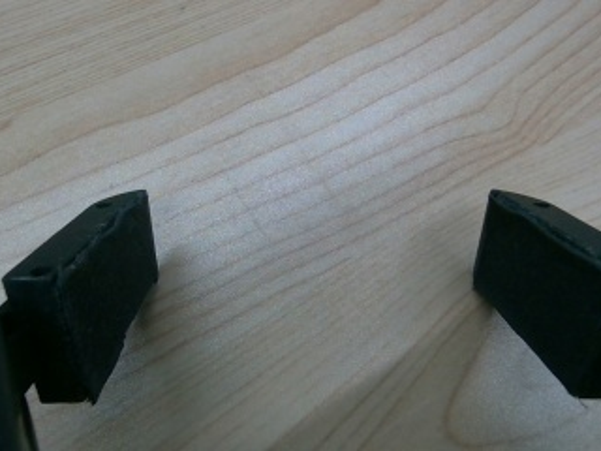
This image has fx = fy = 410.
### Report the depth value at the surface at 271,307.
10 centimeters

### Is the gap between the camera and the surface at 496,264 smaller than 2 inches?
No

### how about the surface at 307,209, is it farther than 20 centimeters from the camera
No

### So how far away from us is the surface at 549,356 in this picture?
8 centimeters

